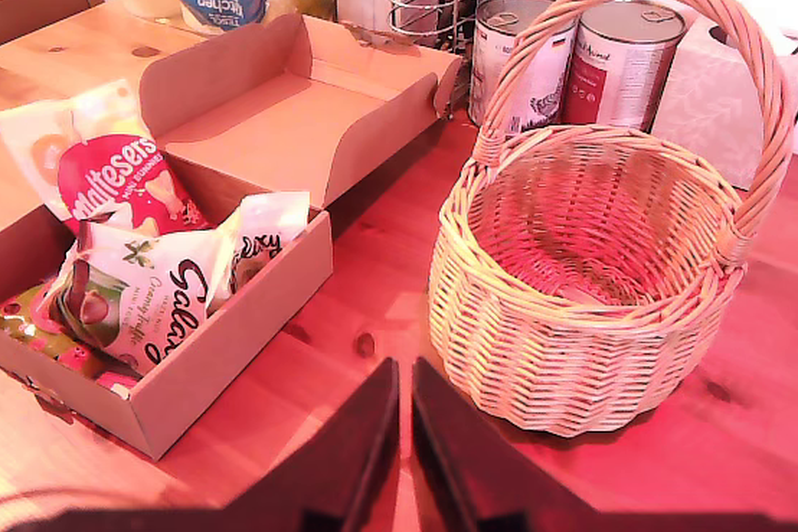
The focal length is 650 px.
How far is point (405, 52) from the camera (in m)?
0.662
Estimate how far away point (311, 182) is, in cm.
53.8
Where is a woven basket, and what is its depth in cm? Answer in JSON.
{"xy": [594, 244], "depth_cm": 51.5}
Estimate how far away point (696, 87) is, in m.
0.590
